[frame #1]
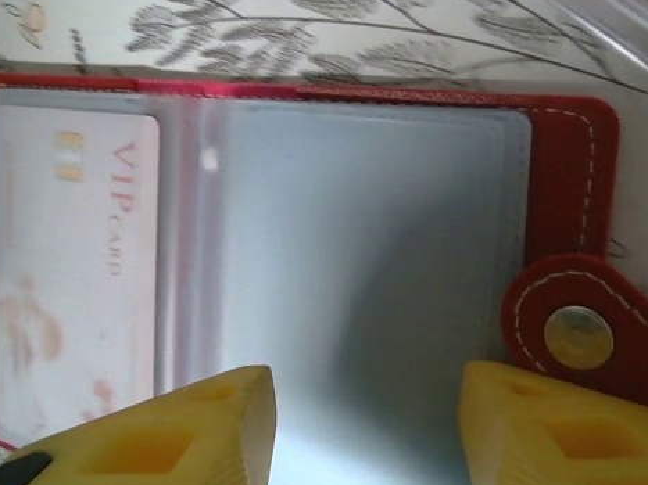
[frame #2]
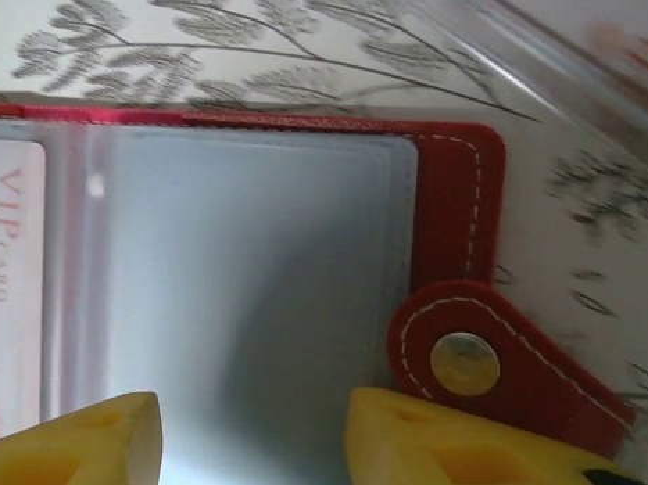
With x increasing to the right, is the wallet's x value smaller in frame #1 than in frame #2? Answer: No.
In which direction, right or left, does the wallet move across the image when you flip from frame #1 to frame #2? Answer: Left.
